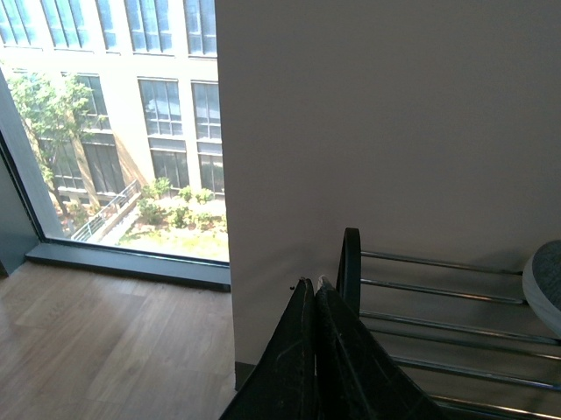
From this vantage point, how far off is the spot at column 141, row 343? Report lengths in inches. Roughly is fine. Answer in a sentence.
Relative to the camera, the spot at column 141, row 343 sits at a depth of 37 inches.
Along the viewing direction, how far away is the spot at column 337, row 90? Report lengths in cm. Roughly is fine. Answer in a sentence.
The spot at column 337, row 90 lies at roughly 41 centimeters from the camera.
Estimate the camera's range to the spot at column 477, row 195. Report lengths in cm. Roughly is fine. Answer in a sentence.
The spot at column 477, row 195 has a depth from the camera of 45 centimeters.
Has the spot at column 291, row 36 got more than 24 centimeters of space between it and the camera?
yes
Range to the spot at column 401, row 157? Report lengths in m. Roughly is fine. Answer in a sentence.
From where the picture was taken, the spot at column 401, row 157 is about 0.45 meters away.
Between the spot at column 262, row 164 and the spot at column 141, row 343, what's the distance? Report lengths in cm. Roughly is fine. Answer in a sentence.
Going straight from the spot at column 262, row 164 to the spot at column 141, row 343 covers 70 centimeters.
